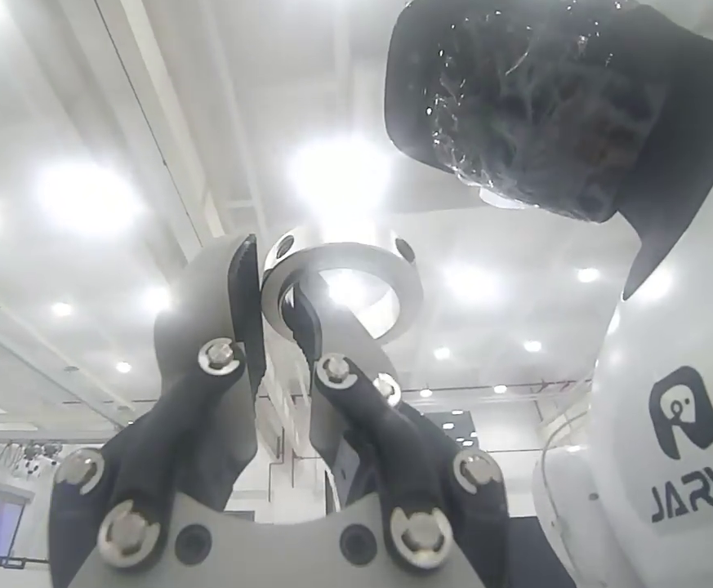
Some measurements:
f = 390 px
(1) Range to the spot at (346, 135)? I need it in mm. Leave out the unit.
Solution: 4361
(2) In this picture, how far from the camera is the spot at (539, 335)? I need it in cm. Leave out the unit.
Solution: 738.0
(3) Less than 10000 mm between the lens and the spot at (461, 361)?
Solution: Yes.
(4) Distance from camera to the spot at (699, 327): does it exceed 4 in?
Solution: Yes.
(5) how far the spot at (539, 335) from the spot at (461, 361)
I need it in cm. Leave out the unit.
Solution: 137.1
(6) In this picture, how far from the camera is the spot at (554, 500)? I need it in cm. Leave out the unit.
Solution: 36.2
